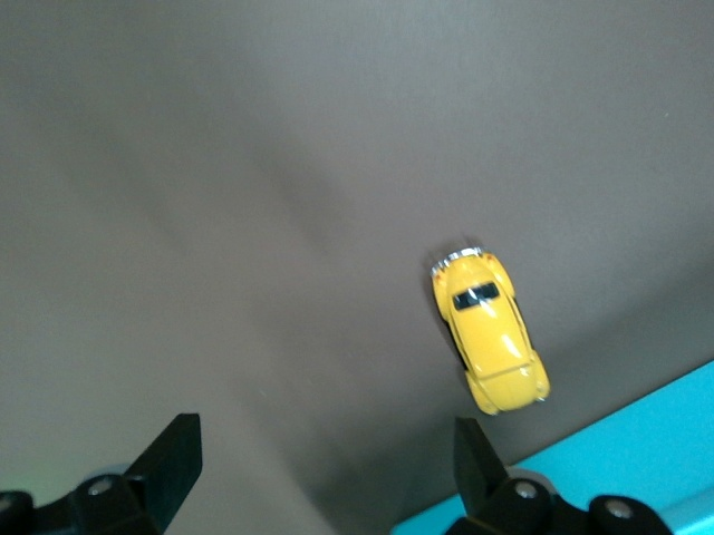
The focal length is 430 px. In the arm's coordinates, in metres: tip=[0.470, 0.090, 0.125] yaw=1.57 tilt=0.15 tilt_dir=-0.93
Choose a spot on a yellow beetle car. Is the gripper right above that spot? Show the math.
Yellow beetle car: at (507, 378)
Going straight down, the gripper lands at: (364, 319)
Offset right in the image ≈ 0.090 m
Offset up in the image ≈ -0.027 m
Image right, in the arm's axes = (cos(yaw), sin(yaw)) = (cos(1.57), sin(1.57)) = (0.001, 1.000)
Image up, in the arm's axes = (-sin(yaw), cos(yaw)) = (-1.000, 0.001)
Move = offset right * image right + offset up * image up = 0.090 * (0.001, 1.000) + (-0.027) * (-1.000, 0.001) = (0.027, 0.090) m
Goal = tip + move = (0.470, 0.090) + (0.027, 0.090) = (0.497, 0.180) m
Distance to move = sqrt(0.027^2 + 0.090^2) = 0.094 m
Lined up (within 0.02 m)? 0.094 >= 0.02, so no
